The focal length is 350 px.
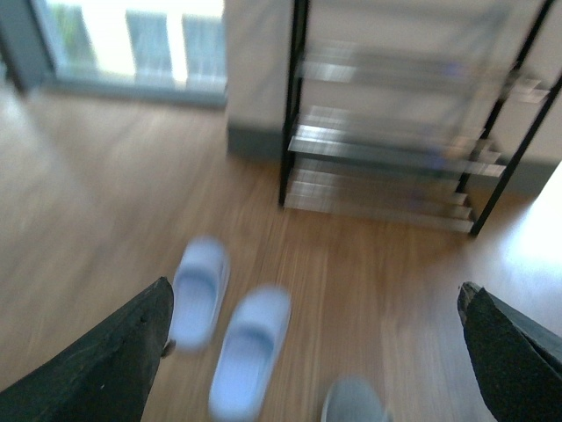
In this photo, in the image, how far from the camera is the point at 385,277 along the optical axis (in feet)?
2.421

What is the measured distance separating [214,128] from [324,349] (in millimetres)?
882

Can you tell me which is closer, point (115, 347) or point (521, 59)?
point (115, 347)

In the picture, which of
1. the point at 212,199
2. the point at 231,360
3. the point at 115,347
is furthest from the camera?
the point at 212,199

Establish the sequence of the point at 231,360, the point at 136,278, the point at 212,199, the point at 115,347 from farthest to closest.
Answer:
the point at 212,199
the point at 136,278
the point at 231,360
the point at 115,347

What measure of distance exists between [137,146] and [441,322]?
0.982 m

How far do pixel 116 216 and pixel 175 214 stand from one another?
0.140m

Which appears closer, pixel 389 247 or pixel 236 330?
pixel 236 330

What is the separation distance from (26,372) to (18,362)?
1.00 inches

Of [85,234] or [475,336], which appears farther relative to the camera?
[85,234]

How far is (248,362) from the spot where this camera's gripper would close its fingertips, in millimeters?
526

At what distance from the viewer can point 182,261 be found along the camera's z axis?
0.691 meters

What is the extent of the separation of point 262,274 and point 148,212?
0.345 meters

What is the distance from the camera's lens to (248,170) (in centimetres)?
103.2

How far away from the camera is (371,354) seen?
60.9 cm

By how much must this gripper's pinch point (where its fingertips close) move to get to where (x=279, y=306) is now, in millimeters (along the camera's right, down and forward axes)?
(-10, 142, 531)

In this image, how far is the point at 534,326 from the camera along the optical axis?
0.078m

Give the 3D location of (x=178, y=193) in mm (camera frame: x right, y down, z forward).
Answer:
(-269, -58, 928)

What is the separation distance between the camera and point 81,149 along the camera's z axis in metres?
1.088

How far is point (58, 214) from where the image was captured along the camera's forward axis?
849mm

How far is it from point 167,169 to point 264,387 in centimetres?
68.6

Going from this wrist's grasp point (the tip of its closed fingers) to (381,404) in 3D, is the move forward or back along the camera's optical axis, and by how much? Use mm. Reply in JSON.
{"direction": "forward", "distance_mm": 442}

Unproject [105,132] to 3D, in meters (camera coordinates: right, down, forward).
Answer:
(-0.591, -0.282, 1.179)

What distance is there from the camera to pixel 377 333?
25.19 inches

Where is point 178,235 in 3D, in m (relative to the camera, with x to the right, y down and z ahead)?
(-0.234, 0.045, 0.807)

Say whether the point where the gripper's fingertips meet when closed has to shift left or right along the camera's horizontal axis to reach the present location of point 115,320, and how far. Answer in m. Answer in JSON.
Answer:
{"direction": "left", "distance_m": 0.046}

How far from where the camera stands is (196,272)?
2.226 feet
